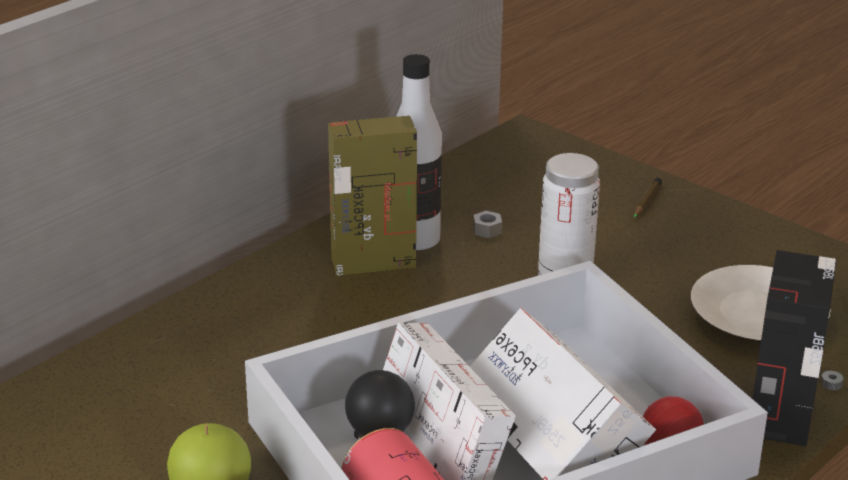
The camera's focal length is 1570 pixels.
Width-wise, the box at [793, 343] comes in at 6 cm.
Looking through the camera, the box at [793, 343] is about 149 cm away.
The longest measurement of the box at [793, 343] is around 18 cm.
